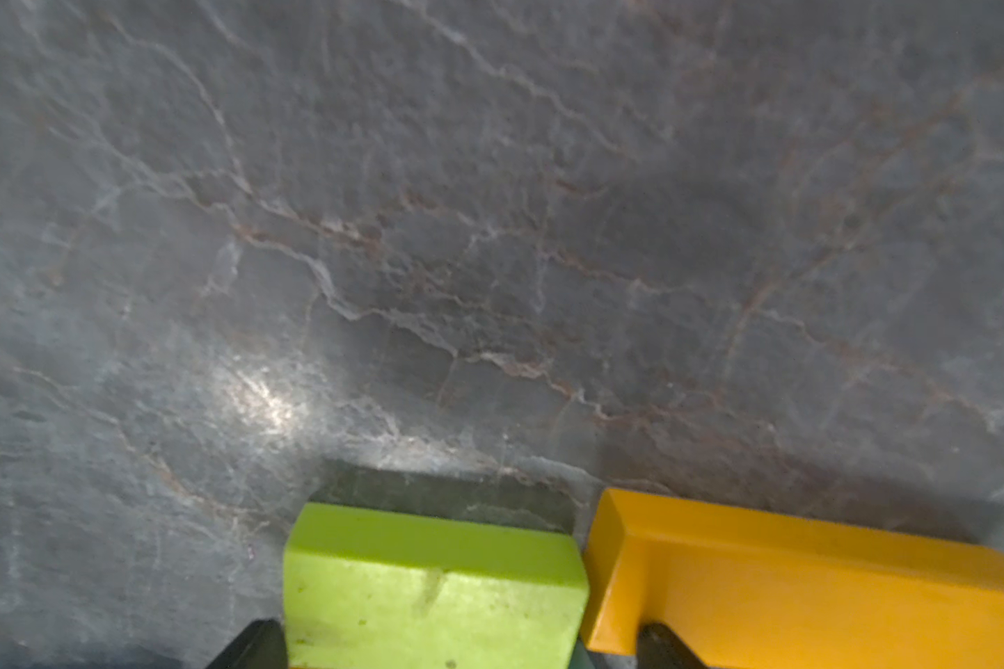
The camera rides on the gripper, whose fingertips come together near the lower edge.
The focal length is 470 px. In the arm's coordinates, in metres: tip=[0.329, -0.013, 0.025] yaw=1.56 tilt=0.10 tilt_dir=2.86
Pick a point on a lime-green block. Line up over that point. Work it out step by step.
Lime-green block: pixel (431, 602)
Where the gripper would land: (454, 646)
Offset right in the picture ~ -0.004 m
Offset up in the picture ~ 0.012 m
Picture right, in the arm's axes = (cos(yaw), sin(yaw)) = (cos(1.56), sin(1.56)) = (0.011, 1.000)
Picture up, in the arm's axes = (-sin(yaw), cos(yaw)) = (-1.000, 0.011)
Move = offset right * picture right + offset up * picture up = -0.004 * (0.011, 1.000) + 0.012 * (-1.000, 0.011) = (-0.012, -0.004) m
New position = tip + move = (0.329, -0.013) + (-0.012, -0.004) = (0.317, -0.017) m
Length of the move = sqrt((-0.012)**2 + (-0.004)**2) = 0.013 m
Lined up to begin with (within 0.02 m)? 0.013 < 0.02, so yes
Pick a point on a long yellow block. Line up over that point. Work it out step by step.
Long yellow block: pixel (807, 602)
Where the gripper would land: (454, 646)
Offset right in the picture ~ 0.070 m
Offset up in the picture ~ 0.011 m
Picture right, in the arm's axes = (cos(yaw), sin(yaw)) = (cos(1.56), sin(1.56)) = (0.011, 1.000)
Picture up, in the arm's axes = (-sin(yaw), cos(yaw)) = (-1.000, 0.011)
Move = offset right * picture right + offset up * picture up = 0.070 * (0.011, 1.000) + 0.011 * (-1.000, 0.011) = (-0.010, 0.070) m
New position = tip + move = (0.329, -0.013) + (-0.010, 0.070) = (0.319, 0.057) m
Length of the move = sqrt((-0.010)**2 + 0.070**2) = 0.071 m
Lined up to begin with (within 0.02 m)? 0.071 >= 0.02, so no
